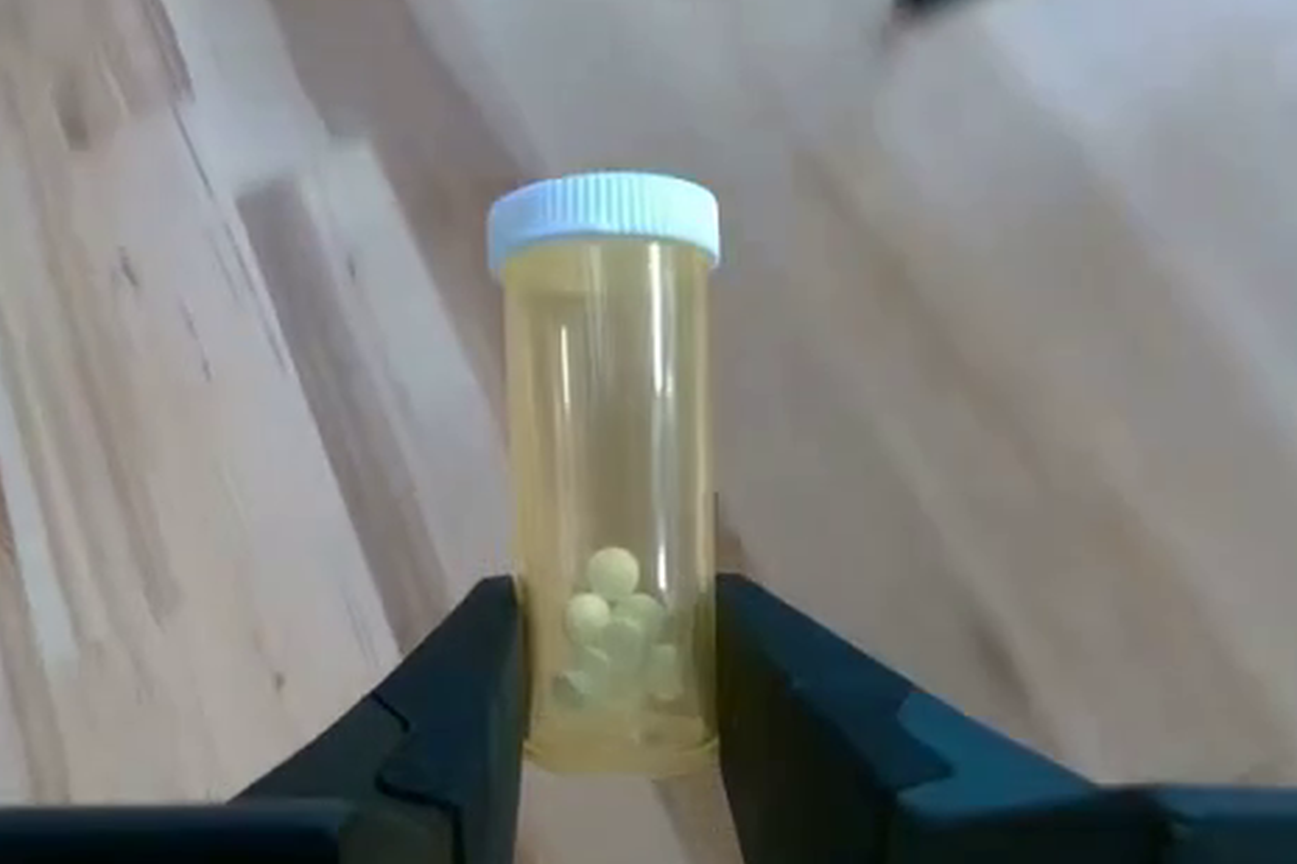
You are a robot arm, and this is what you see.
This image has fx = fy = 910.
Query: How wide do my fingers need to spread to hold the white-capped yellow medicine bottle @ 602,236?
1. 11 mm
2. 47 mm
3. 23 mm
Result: 3
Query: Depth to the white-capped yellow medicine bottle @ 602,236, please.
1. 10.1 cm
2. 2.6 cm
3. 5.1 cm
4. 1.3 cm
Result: 1
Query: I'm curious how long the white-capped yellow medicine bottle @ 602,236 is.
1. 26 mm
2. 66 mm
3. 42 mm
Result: 2
